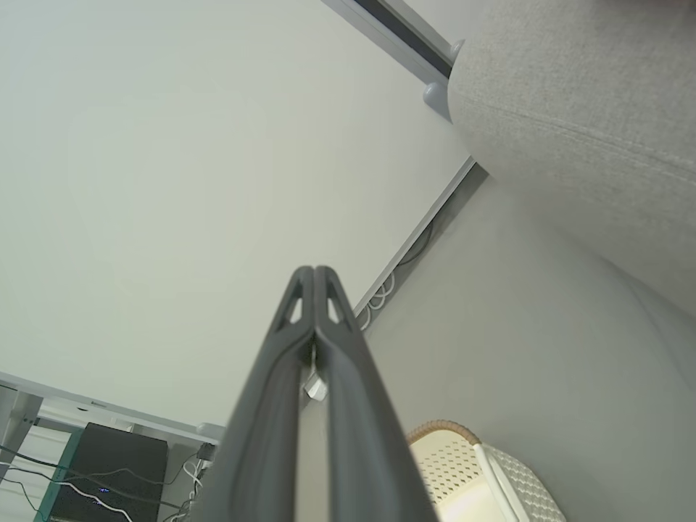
**farther from camera: pixel <619, 202> than pixel <61, 334>?
A. No
B. Yes**
A.

**Work out how far pixel <627, 62> is from pixel <102, 160>.
A. 0.157 m
B. 0.076 m
C. 0.670 m
D. 0.325 m**
C.

**I want to know how far pixel <102, 160> is from the camera.
A. 0.915 m
B. 1.511 m
C. 0.335 m
D. 0.554 m**
D.

**Tell me if pixel <152, 503> is nearer to the camera than 0.9 m.
A. Yes
B. No**
B.

**Not the pixel distance, the real one: how far is pixel <619, 202> from pixel <61, 334>?
A. 0.625 m
B. 0.432 m
C. 0.906 m**
C.

**Let me know whether pixel <627, 62> is farther from the camera than 0.1 m.
A. Yes
B. No**
A.

**So is pixel <373, 69> further from the camera than 0.4 m, would you say?
A. No
B. Yes**
B.

